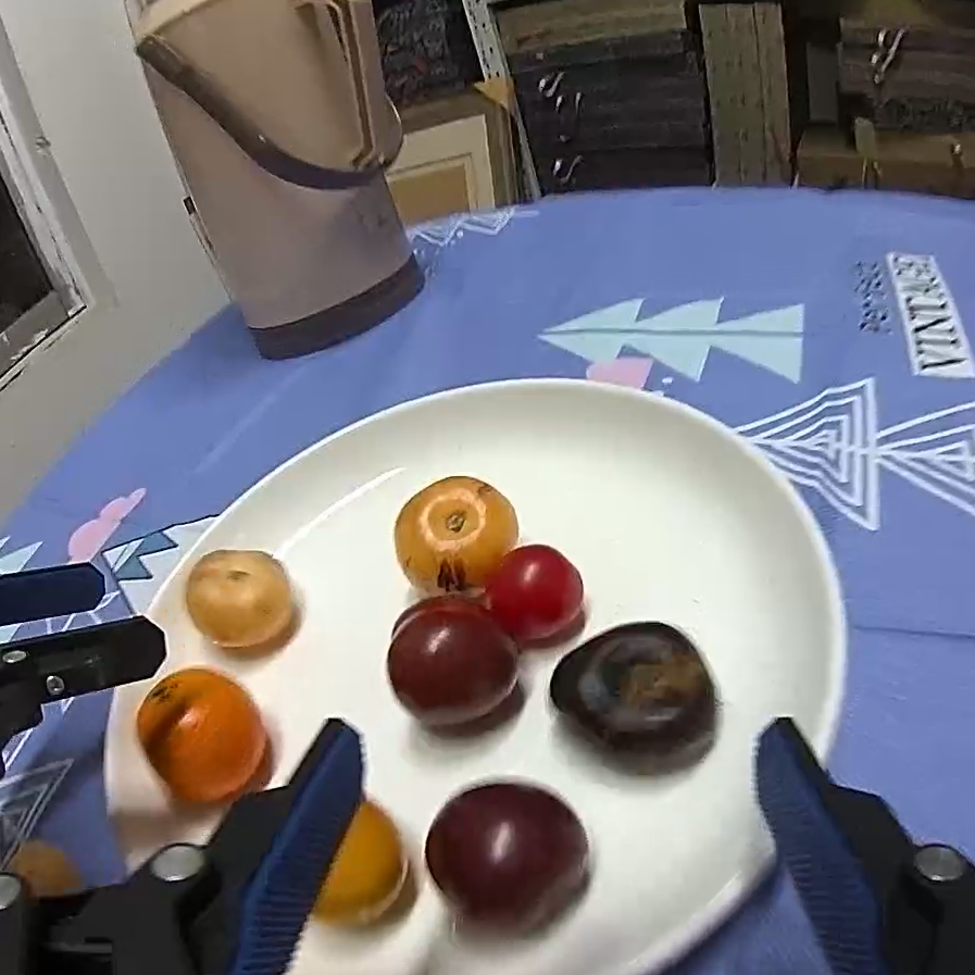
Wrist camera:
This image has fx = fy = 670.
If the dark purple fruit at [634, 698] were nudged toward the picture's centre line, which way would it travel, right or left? left
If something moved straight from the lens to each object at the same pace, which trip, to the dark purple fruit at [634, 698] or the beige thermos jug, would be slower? the beige thermos jug
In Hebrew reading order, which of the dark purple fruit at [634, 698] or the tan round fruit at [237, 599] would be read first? the dark purple fruit
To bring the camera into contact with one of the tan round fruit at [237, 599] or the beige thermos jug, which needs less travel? the tan round fruit
